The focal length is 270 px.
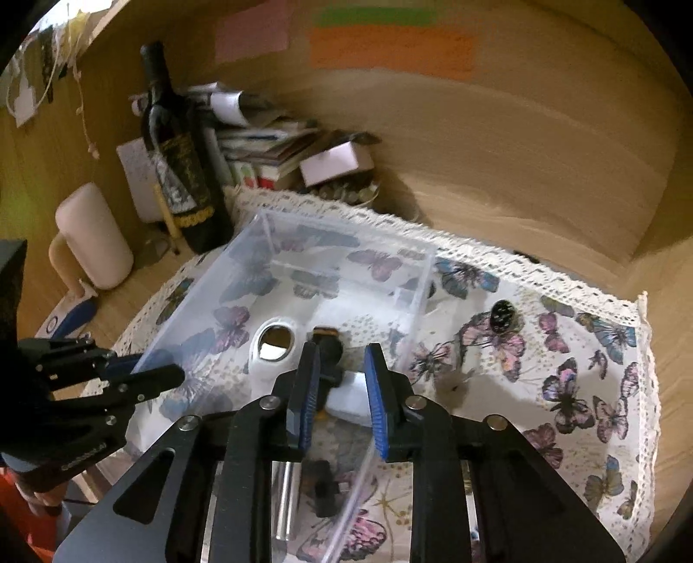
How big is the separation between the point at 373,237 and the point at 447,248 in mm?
125

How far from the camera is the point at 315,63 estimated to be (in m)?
0.260

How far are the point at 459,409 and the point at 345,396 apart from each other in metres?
0.098

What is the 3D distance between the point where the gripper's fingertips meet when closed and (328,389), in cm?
5.4

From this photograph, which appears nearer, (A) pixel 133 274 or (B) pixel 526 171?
(B) pixel 526 171

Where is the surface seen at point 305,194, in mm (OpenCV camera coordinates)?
(-41, -113, 311)

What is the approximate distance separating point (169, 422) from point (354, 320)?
0.641 feet

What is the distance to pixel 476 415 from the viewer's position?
0.178 meters

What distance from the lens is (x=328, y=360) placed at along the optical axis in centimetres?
19.6

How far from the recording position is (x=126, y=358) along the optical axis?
13.4 centimetres

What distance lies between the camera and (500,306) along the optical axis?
227 millimetres

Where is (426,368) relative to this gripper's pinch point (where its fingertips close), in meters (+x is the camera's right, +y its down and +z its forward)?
(0.072, 0.031, 0.080)

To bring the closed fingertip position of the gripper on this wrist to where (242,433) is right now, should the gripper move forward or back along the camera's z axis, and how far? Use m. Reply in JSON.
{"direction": "back", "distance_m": 0.066}

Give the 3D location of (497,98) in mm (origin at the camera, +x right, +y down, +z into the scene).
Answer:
(179, -214, 206)

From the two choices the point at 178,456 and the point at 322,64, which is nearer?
the point at 178,456

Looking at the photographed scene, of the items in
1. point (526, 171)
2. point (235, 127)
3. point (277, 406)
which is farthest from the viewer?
point (235, 127)

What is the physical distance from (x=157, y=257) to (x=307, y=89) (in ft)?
1.075

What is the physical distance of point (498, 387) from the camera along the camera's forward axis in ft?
0.627

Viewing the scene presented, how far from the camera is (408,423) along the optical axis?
73 millimetres

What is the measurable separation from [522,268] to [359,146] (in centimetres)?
24.4

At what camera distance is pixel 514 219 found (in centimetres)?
30.0

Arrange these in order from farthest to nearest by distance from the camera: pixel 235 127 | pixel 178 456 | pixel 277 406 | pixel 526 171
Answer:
pixel 235 127, pixel 526 171, pixel 277 406, pixel 178 456

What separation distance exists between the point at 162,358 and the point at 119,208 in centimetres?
31.3

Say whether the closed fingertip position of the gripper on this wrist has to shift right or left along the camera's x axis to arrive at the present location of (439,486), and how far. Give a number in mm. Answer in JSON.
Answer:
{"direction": "right", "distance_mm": 22}

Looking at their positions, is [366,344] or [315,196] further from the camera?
[315,196]

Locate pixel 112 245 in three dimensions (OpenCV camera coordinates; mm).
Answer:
(-321, -60, 274)

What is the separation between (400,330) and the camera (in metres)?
0.236
